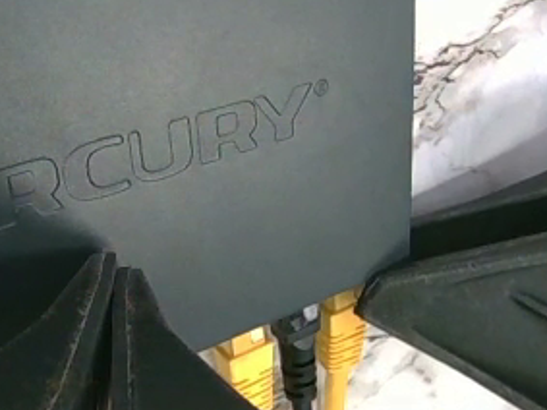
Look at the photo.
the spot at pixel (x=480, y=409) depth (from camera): 293 millimetres.
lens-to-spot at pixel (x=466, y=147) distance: 239 millimetres.
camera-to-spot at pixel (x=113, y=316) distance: 110 millimetres.
